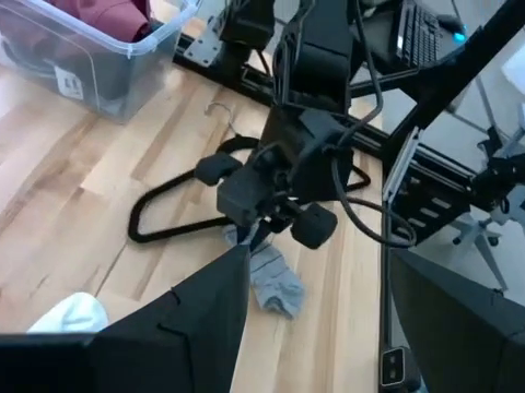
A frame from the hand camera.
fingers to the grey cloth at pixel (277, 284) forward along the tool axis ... 30.7 centimeters.
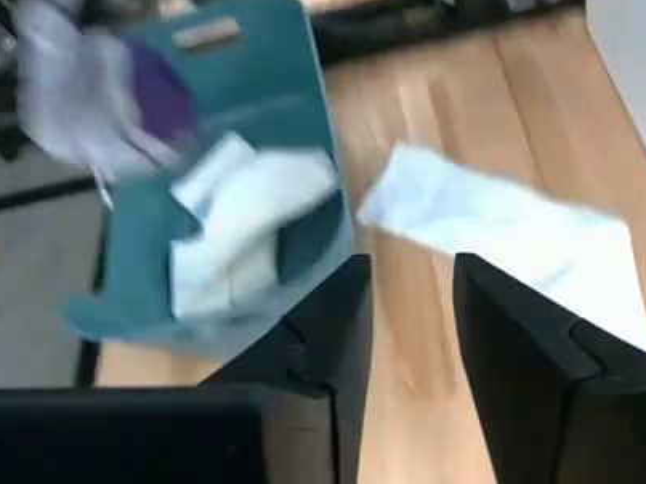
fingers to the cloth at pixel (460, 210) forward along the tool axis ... 29.4 centimeters.
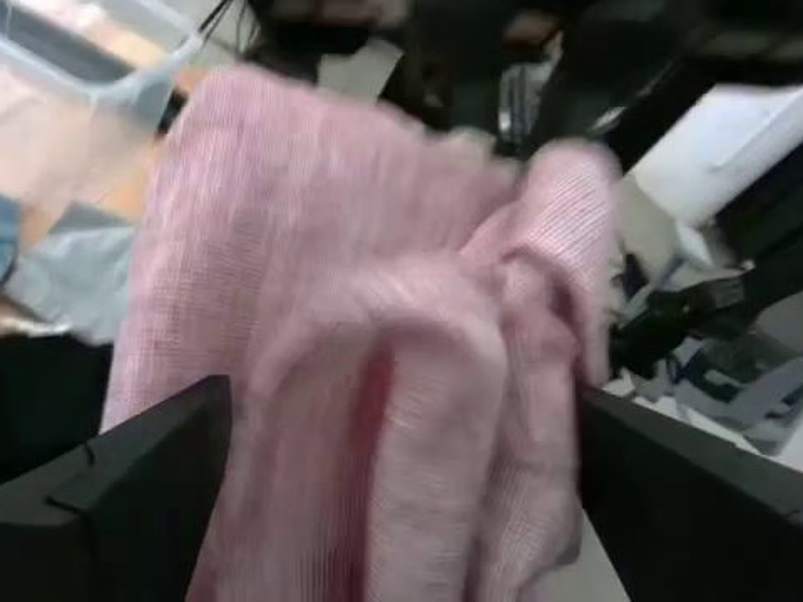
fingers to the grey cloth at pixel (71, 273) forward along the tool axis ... 33.5 centimeters.
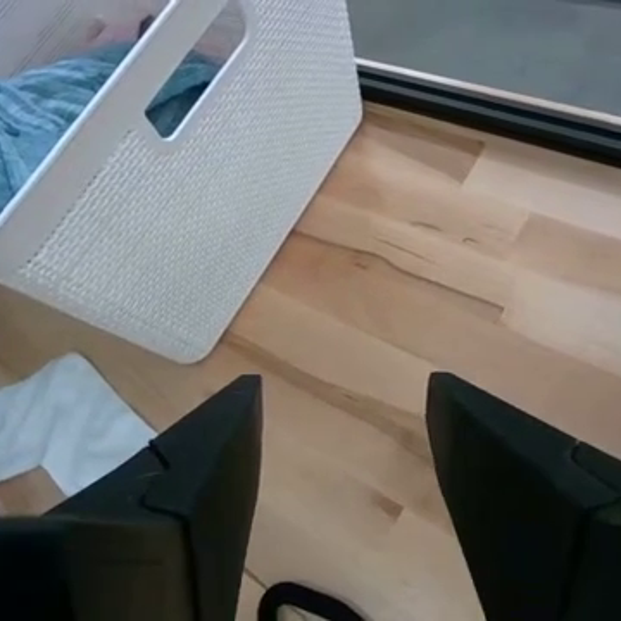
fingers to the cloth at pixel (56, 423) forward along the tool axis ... 29.2 centimeters.
